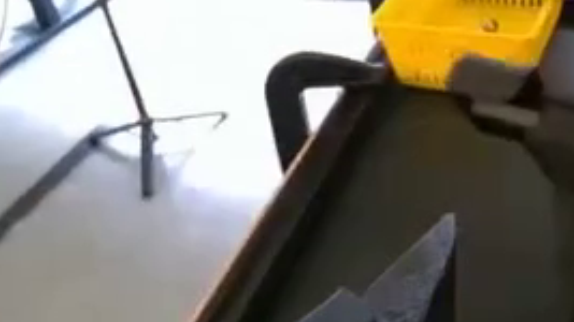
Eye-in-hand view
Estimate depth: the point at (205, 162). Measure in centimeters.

roughly 197.1 cm

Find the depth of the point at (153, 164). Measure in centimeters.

roughly 200.8 cm

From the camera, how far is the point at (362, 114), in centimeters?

roughly 44.5 cm

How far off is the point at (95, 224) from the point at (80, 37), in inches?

roughly 45.8 in

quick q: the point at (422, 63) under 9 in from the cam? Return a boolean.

false

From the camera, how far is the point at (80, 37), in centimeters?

roughly 278.6 cm

